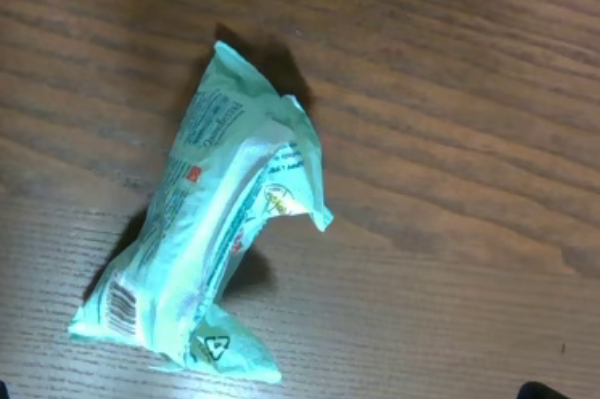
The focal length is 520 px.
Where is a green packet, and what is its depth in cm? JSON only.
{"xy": [243, 179], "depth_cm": 16.8}
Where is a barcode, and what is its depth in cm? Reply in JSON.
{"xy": [121, 322], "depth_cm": 18.6}
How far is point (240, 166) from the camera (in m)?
0.168
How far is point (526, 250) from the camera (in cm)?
23.3
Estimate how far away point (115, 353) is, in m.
0.225
